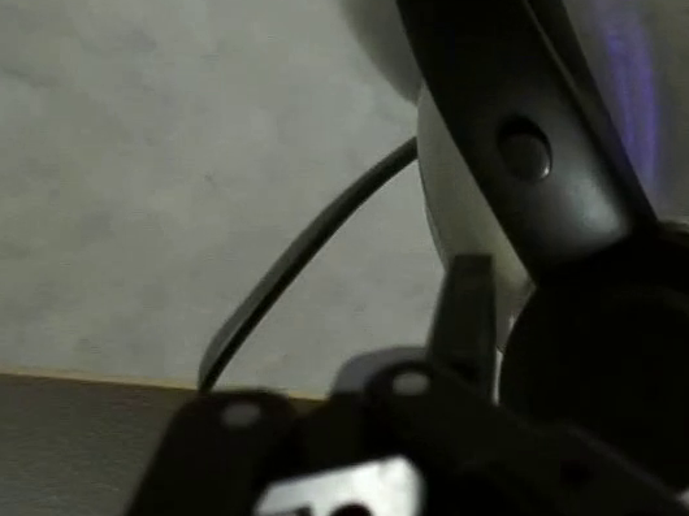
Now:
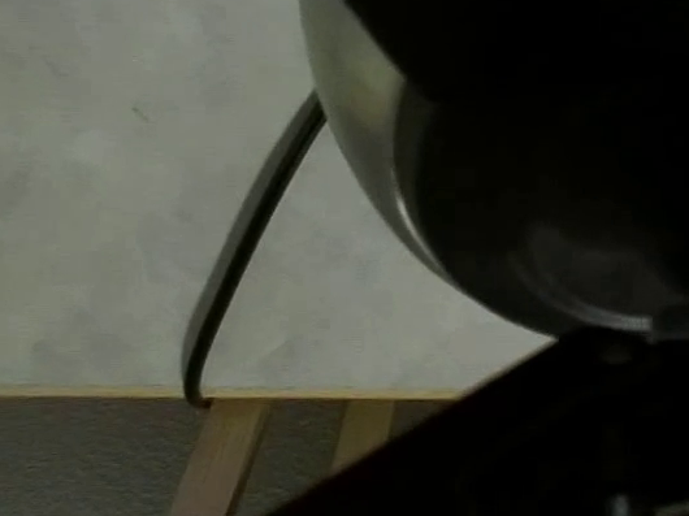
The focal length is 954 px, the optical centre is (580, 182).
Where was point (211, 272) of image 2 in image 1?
[238, 298]
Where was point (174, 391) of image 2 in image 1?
[188, 385]
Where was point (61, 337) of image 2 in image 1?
[104, 336]
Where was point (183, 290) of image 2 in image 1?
[213, 310]
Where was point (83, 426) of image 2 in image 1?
[106, 406]
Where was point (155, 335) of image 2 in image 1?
[181, 341]
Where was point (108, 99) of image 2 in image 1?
[189, 168]
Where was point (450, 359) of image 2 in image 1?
hidden
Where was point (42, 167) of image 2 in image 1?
[123, 210]
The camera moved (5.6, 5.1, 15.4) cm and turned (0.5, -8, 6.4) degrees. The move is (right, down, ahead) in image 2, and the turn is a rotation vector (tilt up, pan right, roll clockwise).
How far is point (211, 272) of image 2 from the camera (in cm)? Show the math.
In image 1: (238, 298)
Lens distortion: small
Corrected for the turn = (238, 298) rotated by (-0.5, 8, -6.4) degrees = (396, 331)
Parallax in x = 396 - 211 = 185 px
Pixels from centre = 396 - 580 = -184 px
Depth = (focal length * move right - pixels from centre * move ahead) / parallax = (954 * 5.6 - (-184) * 15.4) / 185 = (5342.4 - (-2833.6)) / 185 = 8176 / 185 = 44.2 cm
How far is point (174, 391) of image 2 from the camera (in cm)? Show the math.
In image 1: (188, 385)
Lens distortion: small
Corrected for the turn = (188, 385) rotated by (-0.5, 8, -6.4) degrees = (359, 418)
Parallax in x = 359 - 174 = 185 px
Pixels from centre = 359 - 580 = -221 px
Depth = (focal length * move right - pixels from centre * move ahead) / parallax = (954 * 5.6 - (-221) * 15.4) / 185 = (5342.4 - (-3403.4)) / 185 = 8745.8 / 185 = 47.3 cm
